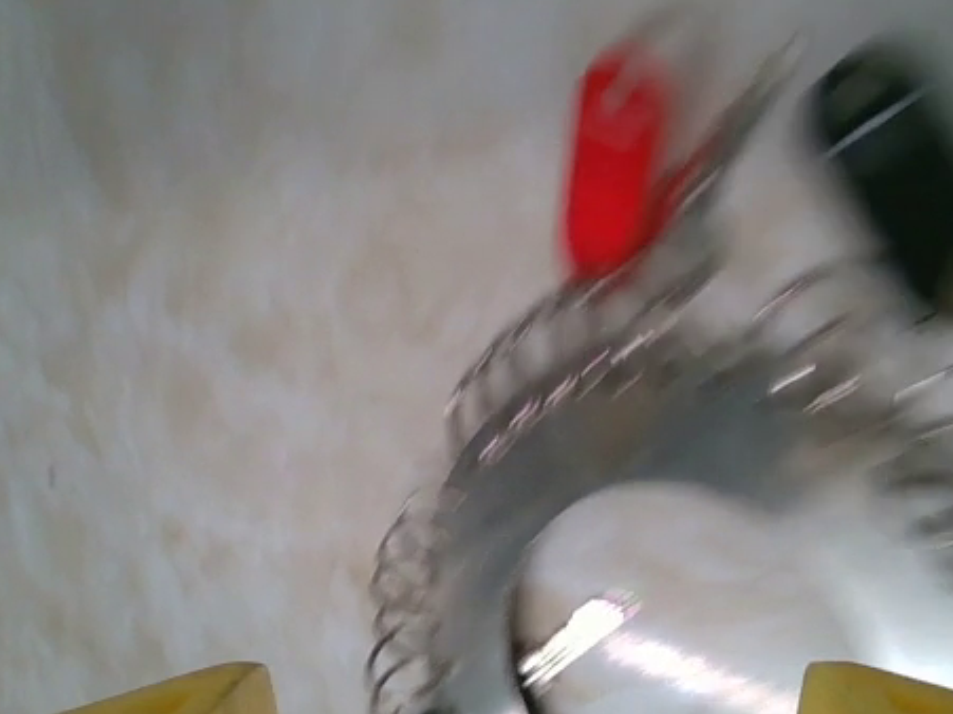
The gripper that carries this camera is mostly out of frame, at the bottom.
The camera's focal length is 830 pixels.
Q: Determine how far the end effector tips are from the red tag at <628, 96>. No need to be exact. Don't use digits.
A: Eleven centimetres
